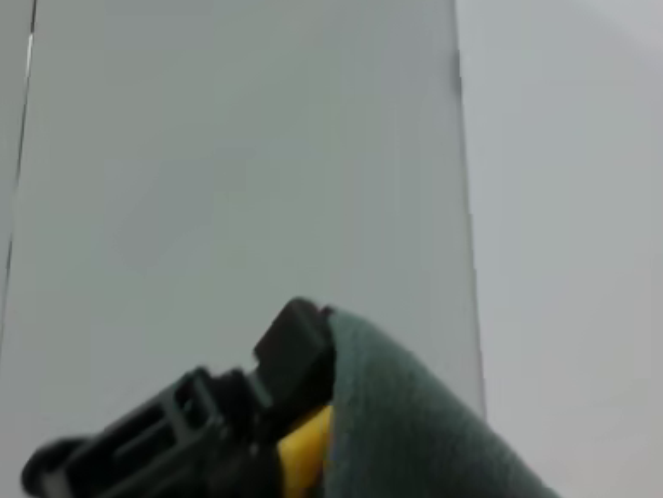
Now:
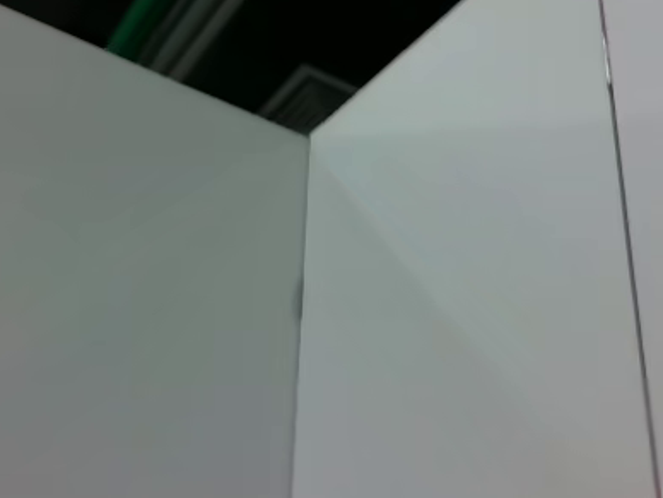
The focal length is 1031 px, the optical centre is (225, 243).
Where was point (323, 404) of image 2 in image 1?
[499, 175]
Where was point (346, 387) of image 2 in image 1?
[524, 151]
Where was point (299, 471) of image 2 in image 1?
[480, 250]
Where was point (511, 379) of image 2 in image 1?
out of view
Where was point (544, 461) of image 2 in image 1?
out of view
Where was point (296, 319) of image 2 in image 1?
[455, 91]
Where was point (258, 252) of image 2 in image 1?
[404, 24]
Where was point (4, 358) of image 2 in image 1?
[153, 168]
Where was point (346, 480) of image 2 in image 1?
[536, 247]
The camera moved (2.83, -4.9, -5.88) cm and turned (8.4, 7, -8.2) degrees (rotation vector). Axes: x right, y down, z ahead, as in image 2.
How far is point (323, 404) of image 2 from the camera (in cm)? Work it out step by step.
Same point in image 1: (499, 175)
Lens distortion: small
With the camera's turn undone = (499, 175) rotated by (-8.4, -7, 8.2) degrees = (365, 356)
Shift in y = 356 - 404 = -48 px
Pixels from centre = 356 - 243 = 113 px
Depth = (focal length * move down - pixels from centre * move ahead) / shift = (1031 * (-4.9) - 113 * (-5.88)) / (-48) = (-5051.9 - (-664.44)) / (-48) = -4387.46 / (-48) = 91.4 cm
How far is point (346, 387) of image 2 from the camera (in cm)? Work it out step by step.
Same point in image 1: (524, 151)
Lens distortion: small
With the camera's turn undone = (524, 151) rotated by (-8.4, -7, 8.2) degrees = (391, 336)
Shift in y = 336 - 387 = -51 px
Pixels from centre = 336 - 243 = 93 px
Depth = (focal length * move down - pixels from centre * move ahead) / shift = (1031 * (-4.9) - 93 * (-5.88)) / (-51) = (-5051.9 - (-546.84)) / (-51) = -4505.06 / (-51) = 88.3 cm
